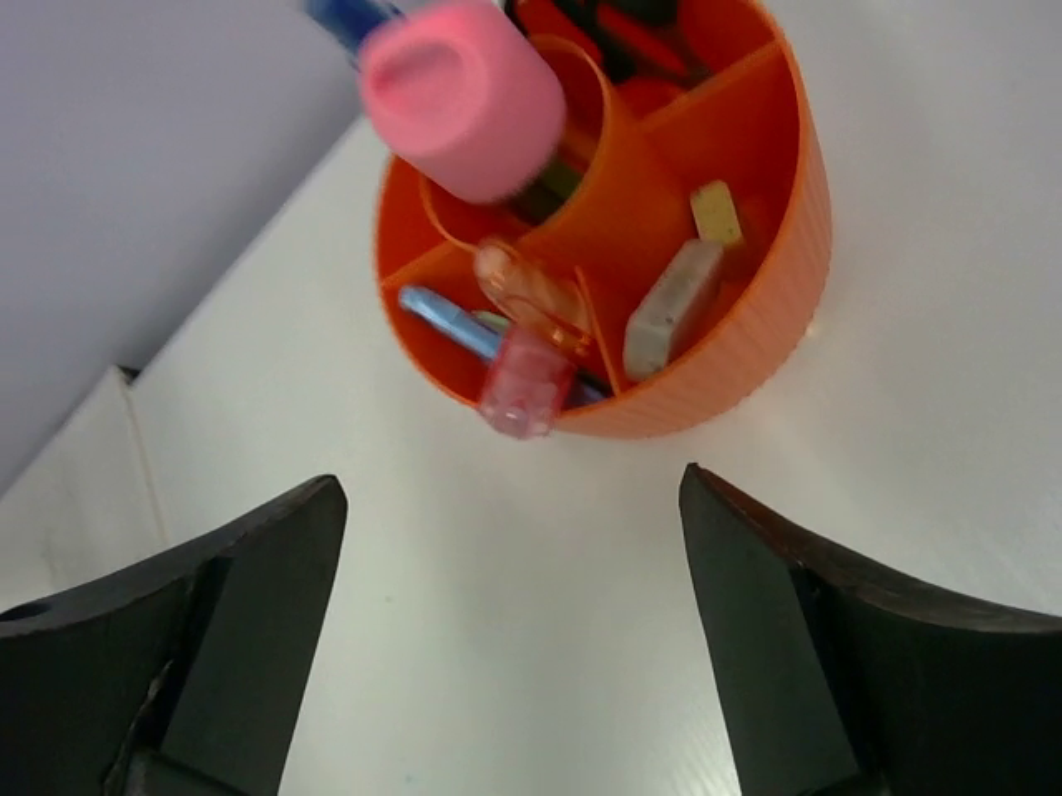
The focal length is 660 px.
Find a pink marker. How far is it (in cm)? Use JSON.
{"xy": [462, 98], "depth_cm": 14.4}
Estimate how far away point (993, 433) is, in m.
0.207
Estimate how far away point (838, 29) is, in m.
0.253
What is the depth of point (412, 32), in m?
0.144
